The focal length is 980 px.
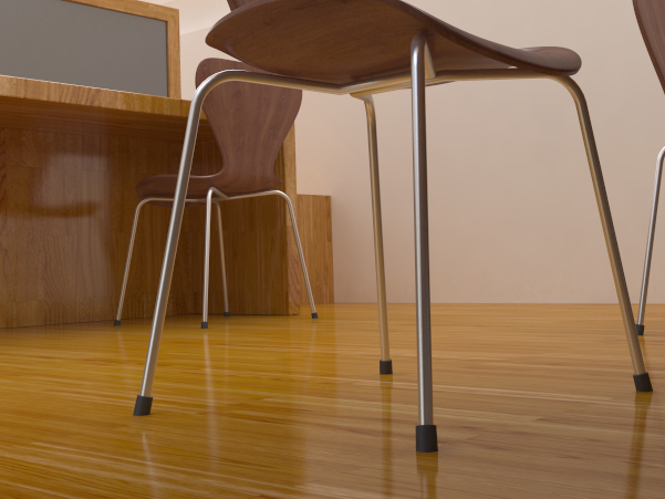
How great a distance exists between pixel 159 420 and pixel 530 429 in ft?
1.18

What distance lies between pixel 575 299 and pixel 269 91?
1.23 m

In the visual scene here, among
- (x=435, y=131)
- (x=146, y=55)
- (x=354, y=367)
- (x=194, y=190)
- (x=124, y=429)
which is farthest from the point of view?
(x=435, y=131)

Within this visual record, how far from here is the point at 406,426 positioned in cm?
90

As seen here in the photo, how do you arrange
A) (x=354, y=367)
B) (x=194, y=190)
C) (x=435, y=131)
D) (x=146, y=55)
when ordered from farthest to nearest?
(x=435, y=131) → (x=146, y=55) → (x=194, y=190) → (x=354, y=367)

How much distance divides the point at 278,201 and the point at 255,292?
0.29m

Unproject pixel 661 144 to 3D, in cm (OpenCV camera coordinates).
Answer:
(99, -32, 295)

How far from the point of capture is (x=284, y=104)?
2.69 meters

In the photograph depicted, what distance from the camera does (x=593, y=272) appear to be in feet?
10.2

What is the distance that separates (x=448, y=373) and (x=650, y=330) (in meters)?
0.79

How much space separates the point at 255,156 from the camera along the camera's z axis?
103 inches

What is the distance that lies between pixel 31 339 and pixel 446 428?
1567 mm

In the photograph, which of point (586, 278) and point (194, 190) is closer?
point (194, 190)

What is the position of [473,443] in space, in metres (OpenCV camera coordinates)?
(0.11, 0.16, 0.81)

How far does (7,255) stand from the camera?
272 centimetres

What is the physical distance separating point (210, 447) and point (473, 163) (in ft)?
8.78

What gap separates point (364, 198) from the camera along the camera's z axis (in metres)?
3.71

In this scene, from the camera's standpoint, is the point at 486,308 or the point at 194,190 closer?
the point at 194,190

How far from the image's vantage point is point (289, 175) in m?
2.94

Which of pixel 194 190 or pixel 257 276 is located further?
pixel 257 276

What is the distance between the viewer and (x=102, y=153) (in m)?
2.97

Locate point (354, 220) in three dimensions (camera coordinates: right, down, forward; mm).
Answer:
(84, -110, 3745)

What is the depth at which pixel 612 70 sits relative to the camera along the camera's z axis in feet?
10.0
